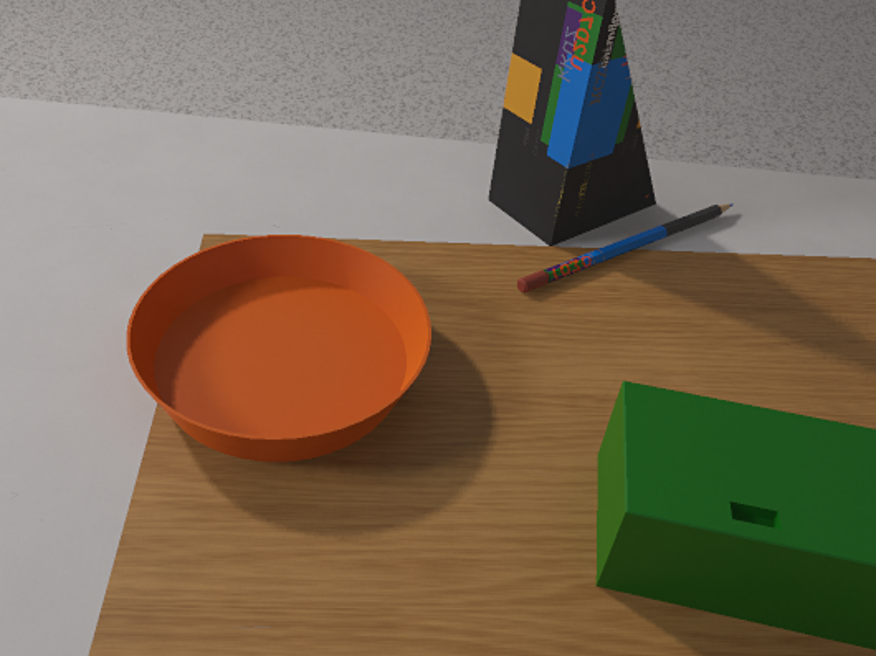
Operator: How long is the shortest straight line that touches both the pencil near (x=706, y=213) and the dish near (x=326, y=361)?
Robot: 6 cm.
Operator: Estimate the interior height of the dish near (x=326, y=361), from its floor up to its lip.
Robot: 2 cm.
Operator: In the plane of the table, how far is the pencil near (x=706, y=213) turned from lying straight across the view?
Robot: 35°.
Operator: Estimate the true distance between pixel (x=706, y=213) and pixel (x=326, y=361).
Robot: 23 cm.
